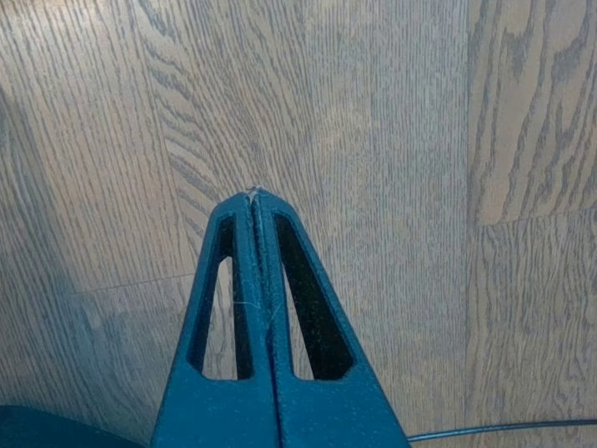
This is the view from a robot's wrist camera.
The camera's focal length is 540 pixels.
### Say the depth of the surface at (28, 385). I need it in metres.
0.525 metres

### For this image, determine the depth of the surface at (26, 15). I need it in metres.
0.391 metres

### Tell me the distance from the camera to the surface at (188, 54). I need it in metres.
0.421 metres

